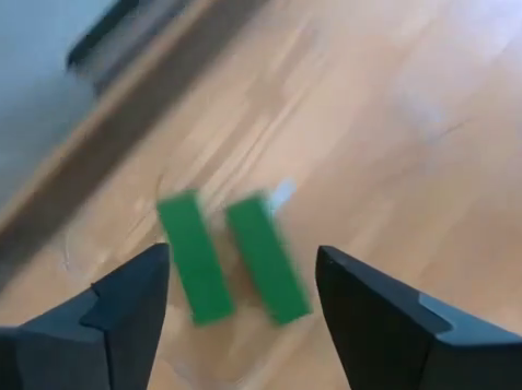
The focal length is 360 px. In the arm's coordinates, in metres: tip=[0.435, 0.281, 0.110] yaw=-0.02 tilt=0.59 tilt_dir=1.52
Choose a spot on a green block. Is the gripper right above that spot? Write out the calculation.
Green block: pixel (210, 299)
Where the gripper would land: (227, 273)
Error right in the image ~ -0.011 m
Error up in the image ~ -0.015 m
Image right, in the arm's axes = (cos(yaw), sin(yaw)) = (cos(-0.02), sin(-0.02)) = (1.000, -0.020)
Image up, in the arm's axes = (-sin(yaw), cos(yaw)) = (0.020, 1.000)
Move = error right * image right + error up * image up = -0.011 * (1.000, -0.020) + (-0.015) * (0.020, 1.000) = (-0.011, -0.015) m
Goal = tip + move = (0.435, 0.281) + (-0.011, -0.015) = (0.424, 0.266) m
Distance to move = sqrt((-0.011)**2 + (-0.015)**2) = 0.019 m
Lined up (within 0.02 m)? 0.019 < 0.02, so yes
